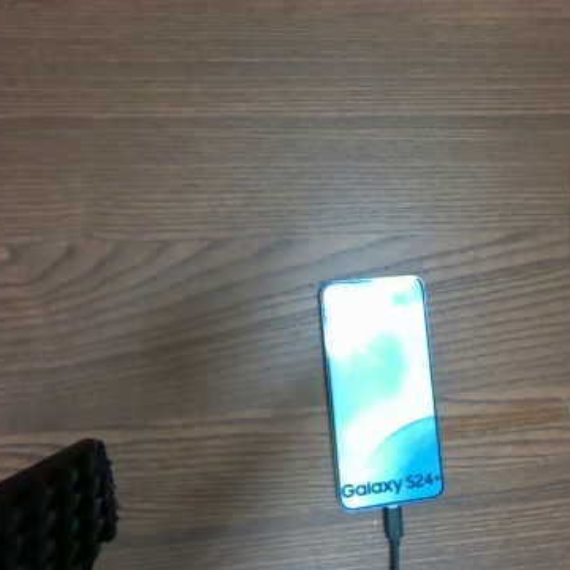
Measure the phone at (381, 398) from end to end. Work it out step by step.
Physical size ≈ 15.8 cm
Endpoints: (370, 279), (392, 504)
Apparent size = √((392 − 370)² + (504 − 279)²) = 226 px
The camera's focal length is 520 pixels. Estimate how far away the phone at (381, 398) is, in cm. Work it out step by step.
Depth = focal length × physical size / apparent size = 520 × 15.8 / 226 = 36.4 cm
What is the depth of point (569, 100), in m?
0.422
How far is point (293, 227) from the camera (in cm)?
37.2
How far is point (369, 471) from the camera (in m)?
0.356
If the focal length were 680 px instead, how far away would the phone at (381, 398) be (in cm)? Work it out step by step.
Depth = focal length × physical size / apparent size = 680 × 15.8 / 226 = 47.5 cm
